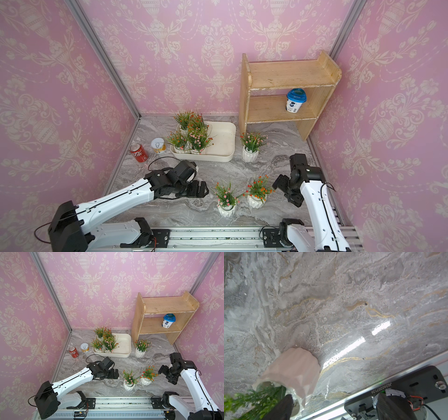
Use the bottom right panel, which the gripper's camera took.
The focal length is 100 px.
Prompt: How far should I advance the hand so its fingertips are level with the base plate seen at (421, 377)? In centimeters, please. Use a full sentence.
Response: Along the tool axis, the base plate seen at (421, 377) sits beyond the tool tip by 7.4 centimeters.

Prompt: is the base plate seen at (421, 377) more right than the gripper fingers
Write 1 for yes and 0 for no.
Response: 1

